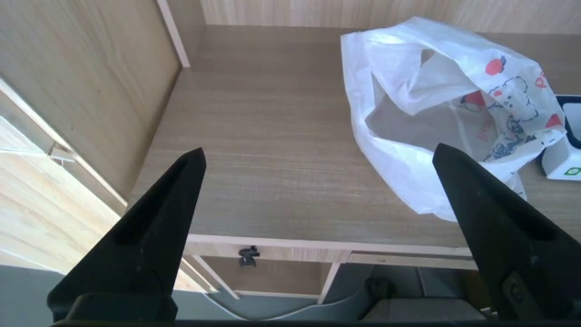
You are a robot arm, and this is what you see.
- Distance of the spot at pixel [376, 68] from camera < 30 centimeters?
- No.
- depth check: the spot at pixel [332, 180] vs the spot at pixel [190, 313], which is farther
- The spot at pixel [190, 313].
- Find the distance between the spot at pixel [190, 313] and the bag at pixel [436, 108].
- 95.0 centimeters.
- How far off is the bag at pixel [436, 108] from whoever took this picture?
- 49.6 centimeters.
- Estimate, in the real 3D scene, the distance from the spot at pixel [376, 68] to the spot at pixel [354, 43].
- 9.1 centimeters.
